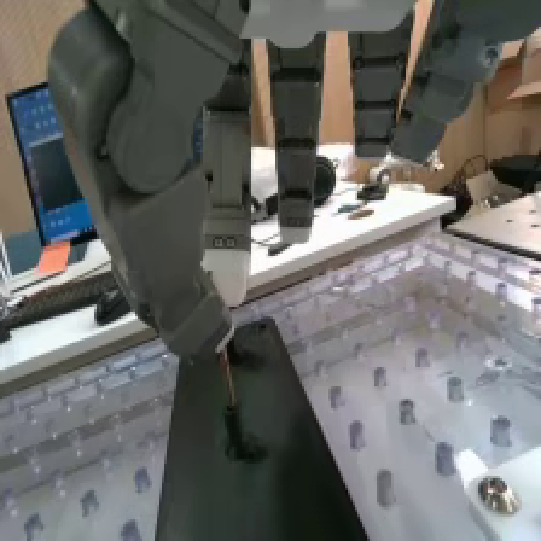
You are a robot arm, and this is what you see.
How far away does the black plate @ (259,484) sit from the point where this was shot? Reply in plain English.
The camera sees the black plate @ (259,484) at a depth of 12.5 centimetres.
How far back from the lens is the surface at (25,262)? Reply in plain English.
The depth of the surface at (25,262) is 218.9 centimetres.
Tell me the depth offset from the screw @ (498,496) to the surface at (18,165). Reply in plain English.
Taking the screw @ (498,496) as the reference, the surface at (18,165) is farther away by 218.7 centimetres.
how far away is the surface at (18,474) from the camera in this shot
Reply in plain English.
The distance from the camera to the surface at (18,474) is 18.4 centimetres.
